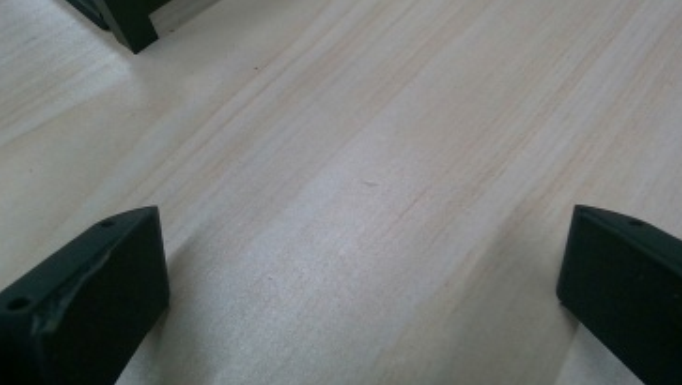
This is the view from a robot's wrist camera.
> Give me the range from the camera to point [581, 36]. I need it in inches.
7.2 inches
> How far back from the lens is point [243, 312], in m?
0.126 meters
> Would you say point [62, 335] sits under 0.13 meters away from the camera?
yep
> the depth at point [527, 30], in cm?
18.4 centimeters
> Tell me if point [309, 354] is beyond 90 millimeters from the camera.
yep
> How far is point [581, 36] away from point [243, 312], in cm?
18.1 centimeters
